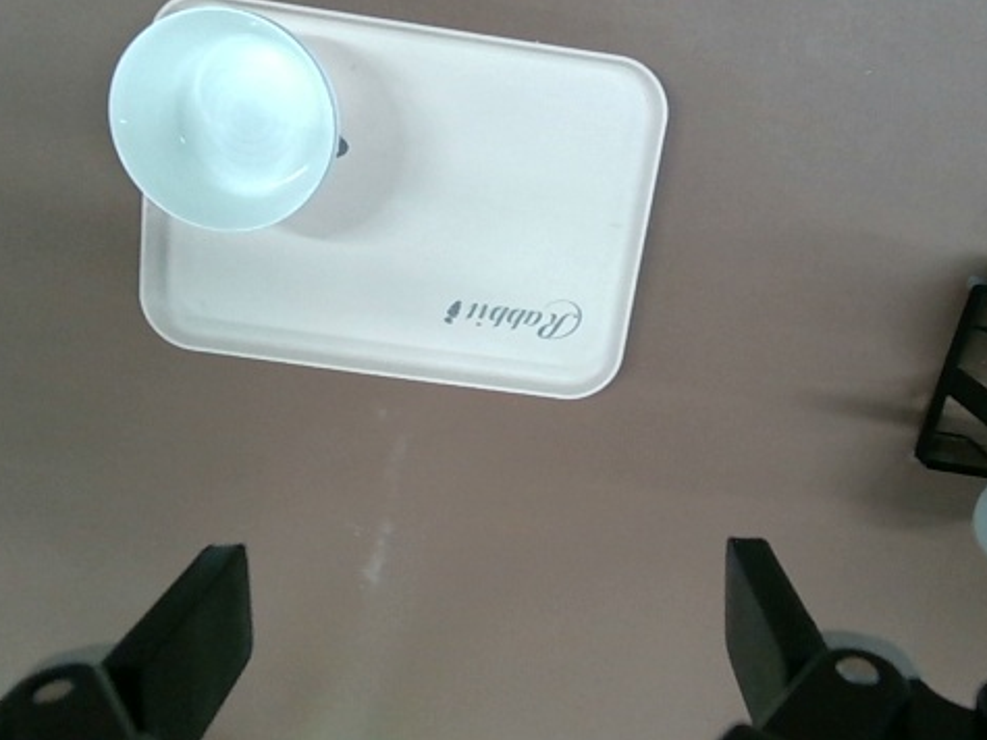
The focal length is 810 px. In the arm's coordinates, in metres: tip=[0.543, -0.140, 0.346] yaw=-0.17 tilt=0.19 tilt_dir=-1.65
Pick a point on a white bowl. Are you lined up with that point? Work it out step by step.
White bowl: at (219, 109)
Spot straight below the gripper: (514, 199)
Offset right in the picture ≈ -0.170 m
Offset up in the picture ≈ 0.062 m
Picture right, in the arm's axes = (cos(yaw), sin(yaw)) = (cos(-0.17), sin(-0.17)) = (0.986, -0.169)
Picture up, in the arm's axes = (-sin(yaw), cos(yaw)) = (0.169, 0.986)
Move = offset right × picture right + offset up × picture up = -0.170 × (0.986, -0.169) + 0.062 × (0.169, 0.986) = (-0.157, 0.090) m
Target = tip + move = (0.543, -0.140) + (-0.157, 0.090) = (0.386, -0.050) m
Length of the move = √((-0.157)² + 0.090²) = 0.181 m
Lined up (within 0.02 m)? 0.181 ≥ 0.02, so no
